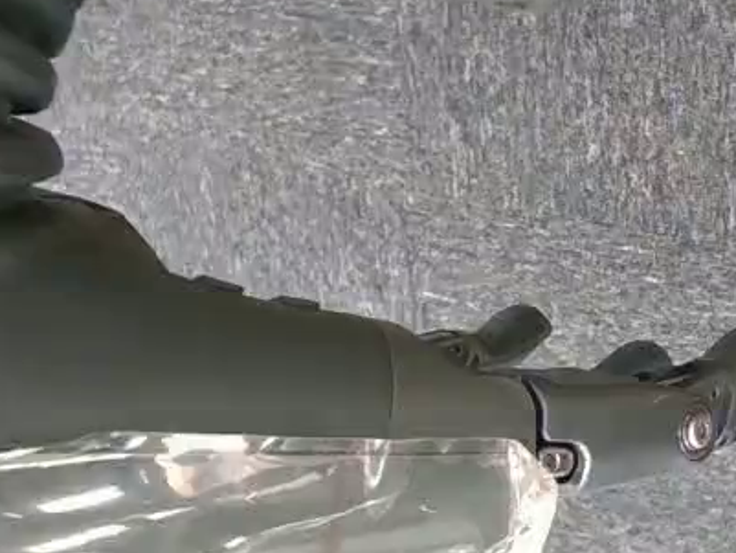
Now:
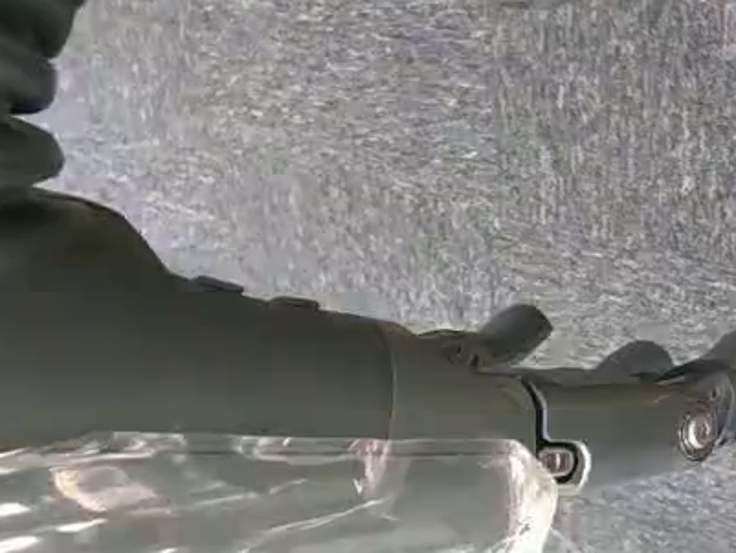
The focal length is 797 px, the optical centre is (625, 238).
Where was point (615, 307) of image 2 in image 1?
[530, 276]
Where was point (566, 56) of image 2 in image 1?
[470, 29]
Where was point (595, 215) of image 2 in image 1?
[506, 186]
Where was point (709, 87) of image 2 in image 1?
[609, 55]
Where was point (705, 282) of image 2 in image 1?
[614, 246]
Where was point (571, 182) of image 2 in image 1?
[481, 154]
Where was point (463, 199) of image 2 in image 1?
[376, 176]
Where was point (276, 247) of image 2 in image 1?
[189, 234]
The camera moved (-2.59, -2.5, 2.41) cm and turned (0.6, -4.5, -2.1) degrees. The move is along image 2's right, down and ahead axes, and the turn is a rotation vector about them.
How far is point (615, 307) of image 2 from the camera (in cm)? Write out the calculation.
Same point in image 1: (530, 276)
Lens distortion: small
Without the rotation = (530, 276) rotated by (-0.6, 4.5, 2.1) degrees = (592, 282)
Parallax in y = 282 − 307 = -25 px
Pixels from centre = 282 − 238 = 44 px
Depth = (focal length × move down − pixels from centre × move ahead) ÷ parallax = (797 × (-2.5) − 44 × 2.41) ÷ (-25) = (-1992.5 − 106.04) ÷ (-25) = -2098.54 ÷ (-25) = 83.9 cm
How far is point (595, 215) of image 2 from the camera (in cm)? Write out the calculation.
Same point in image 1: (506, 186)
Lens distortion: small
Without the rotation = (506, 186) rotated by (-0.6, 4.5, 2.1) degrees = (571, 192)
Parallax in x = 571 − 595 = -24 px
Pixels from centre = 571 − 625 = -54 px
Depth = (focal length × move right − pixels from centre × move ahead) ÷ parallax = (797 × (-2.59) − (-54) × 2.41) ÷ (-24) = (-2064.23 − (-130.14)) ÷ (-24) = -1934.09 ÷ (-24) = 80.6 cm
